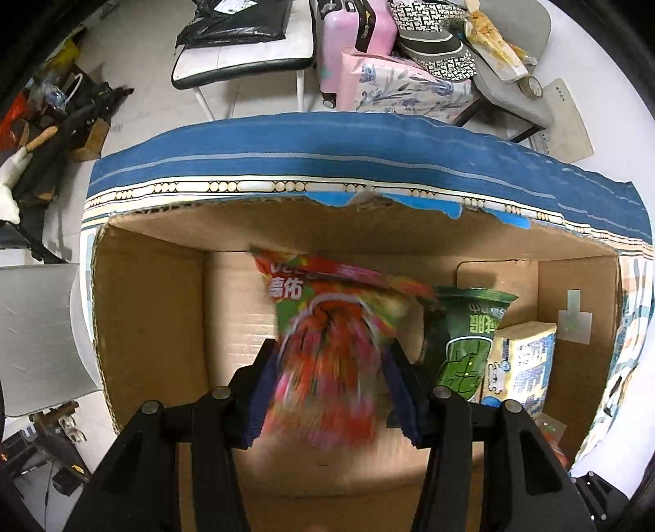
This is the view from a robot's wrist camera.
[request] Any idea how far the red-and-green candy bag at (x=331, y=348) is from the green bag at (x=467, y=348), in cm? Roughly is fine. Return JSON.
[reply] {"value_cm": 9}
[request] What's the length of the vector from the cardboard box at (x=147, y=310) to the spot at pixel (x=261, y=370), in cm? Roughly is fine. Return JSON.
[reply] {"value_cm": 7}
[request] Which is the more faraway one, the cardboard box at (x=147, y=310) or the red-and-green candy bag at (x=331, y=348)? Return JSON.
[reply] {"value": "red-and-green candy bag"}
[request] What depth does the camera see the pack at (x=520, y=364) at, in cm? Roughly is fine. Return JSON.
[reply] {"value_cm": 14}
[request] What's the range from the camera to the spot at pixel (x=326, y=64), in cm? Roughly is fine. Return JSON.
[reply] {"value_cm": 61}
[request] Order the green bag at (x=467, y=348) and the spot at pixel (x=529, y=311) by distance to the camera: which is closest? Return JSON.
[reply] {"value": "green bag at (x=467, y=348)"}
[request] How far is the spot at pixel (x=498, y=355) from where the picture was taken, in cm? Roughly is fine. Return JSON.
[reply] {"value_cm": 16}
